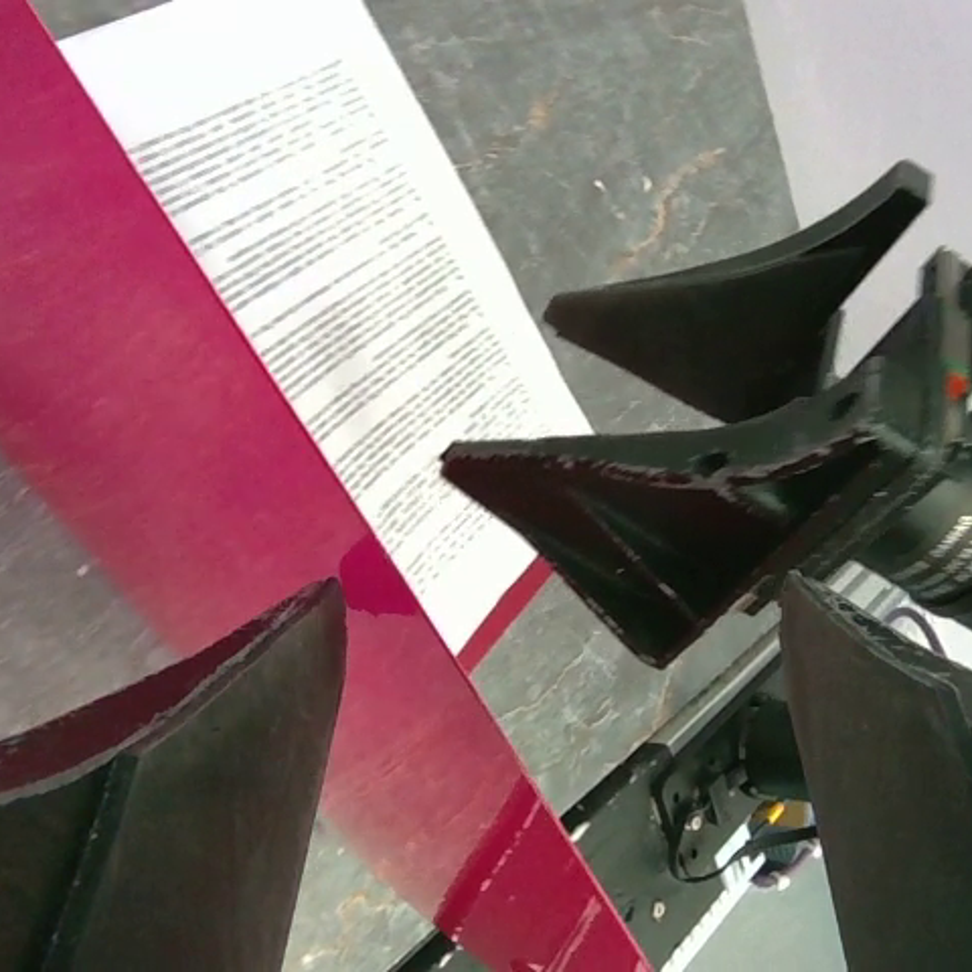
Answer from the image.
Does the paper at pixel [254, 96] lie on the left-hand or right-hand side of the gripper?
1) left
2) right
1
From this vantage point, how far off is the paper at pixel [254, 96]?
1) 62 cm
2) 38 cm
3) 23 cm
2
